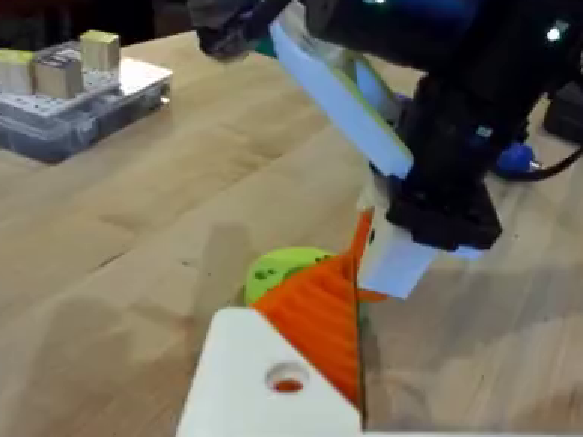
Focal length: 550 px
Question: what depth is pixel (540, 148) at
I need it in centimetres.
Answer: 70.5

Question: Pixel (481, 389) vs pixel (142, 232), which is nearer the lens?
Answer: pixel (481, 389)

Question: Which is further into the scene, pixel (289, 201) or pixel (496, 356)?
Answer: pixel (289, 201)

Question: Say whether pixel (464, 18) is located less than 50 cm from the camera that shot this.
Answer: Yep.

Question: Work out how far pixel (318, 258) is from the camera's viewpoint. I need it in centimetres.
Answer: 42.1

